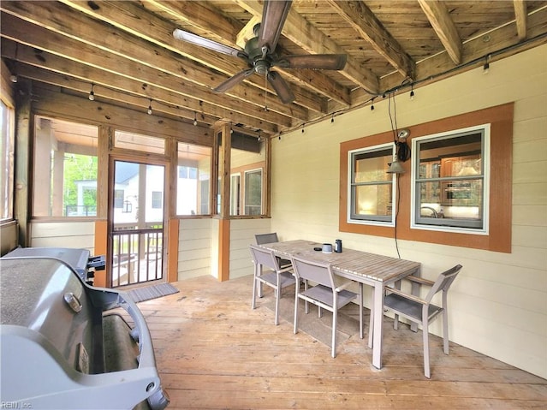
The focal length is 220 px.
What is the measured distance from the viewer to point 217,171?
4443mm

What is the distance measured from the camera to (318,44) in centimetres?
220

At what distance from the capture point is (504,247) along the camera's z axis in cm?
206

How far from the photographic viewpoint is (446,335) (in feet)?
7.13

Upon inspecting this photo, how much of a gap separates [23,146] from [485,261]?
5283mm

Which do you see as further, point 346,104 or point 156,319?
point 346,104

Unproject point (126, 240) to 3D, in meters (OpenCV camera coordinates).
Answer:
(-2.43, 0.58, 3.70)

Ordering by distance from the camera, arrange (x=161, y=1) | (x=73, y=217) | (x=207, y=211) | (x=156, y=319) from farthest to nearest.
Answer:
1. (x=207, y=211)
2. (x=73, y=217)
3. (x=156, y=319)
4. (x=161, y=1)

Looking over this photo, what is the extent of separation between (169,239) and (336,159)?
3154mm

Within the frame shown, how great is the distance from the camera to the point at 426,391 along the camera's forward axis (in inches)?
68.8

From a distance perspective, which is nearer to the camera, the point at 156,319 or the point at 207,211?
the point at 156,319

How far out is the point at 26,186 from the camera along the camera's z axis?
2773 mm

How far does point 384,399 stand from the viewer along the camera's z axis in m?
1.68

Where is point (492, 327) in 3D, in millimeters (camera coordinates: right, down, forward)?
(2081, 1162, 2123)

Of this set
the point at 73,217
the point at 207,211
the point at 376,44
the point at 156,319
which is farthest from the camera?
the point at 207,211

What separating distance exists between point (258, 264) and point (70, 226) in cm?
267

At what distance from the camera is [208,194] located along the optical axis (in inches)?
176

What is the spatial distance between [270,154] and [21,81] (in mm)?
3735

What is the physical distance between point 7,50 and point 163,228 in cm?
270

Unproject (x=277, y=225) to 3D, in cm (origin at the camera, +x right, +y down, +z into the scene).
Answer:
(9, 43, 471)

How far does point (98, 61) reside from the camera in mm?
2361

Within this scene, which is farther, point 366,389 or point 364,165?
point 364,165

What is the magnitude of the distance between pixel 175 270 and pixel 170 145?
7.37 feet
